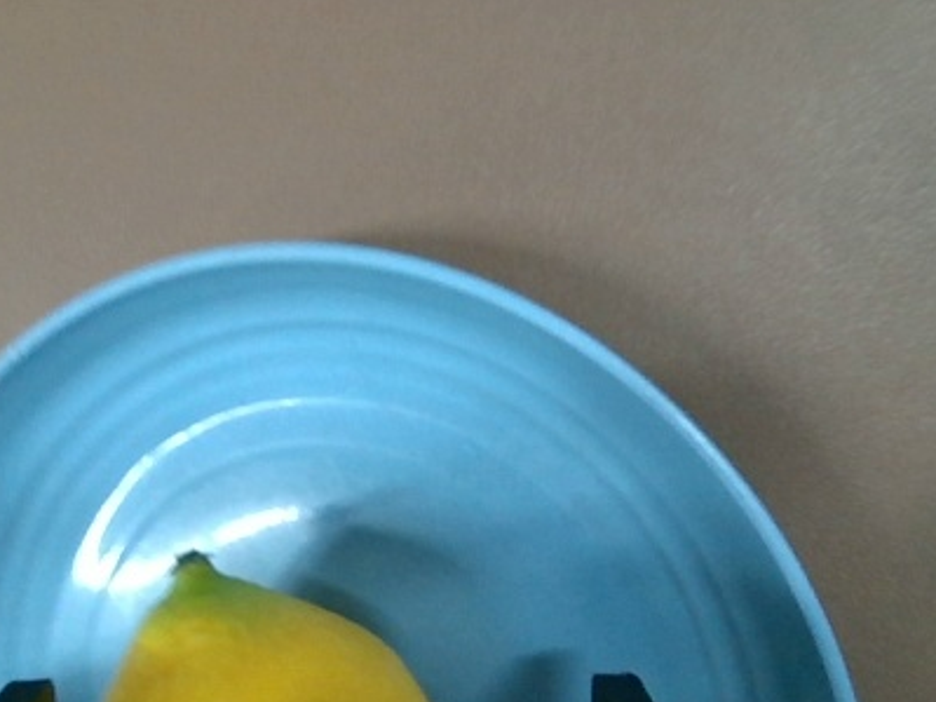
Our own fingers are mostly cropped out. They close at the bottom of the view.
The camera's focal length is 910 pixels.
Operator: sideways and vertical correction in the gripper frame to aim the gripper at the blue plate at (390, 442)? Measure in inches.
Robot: 0.5 inches to the right, 1.7 inches up
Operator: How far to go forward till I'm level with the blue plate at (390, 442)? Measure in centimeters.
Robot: 1.4 centimeters
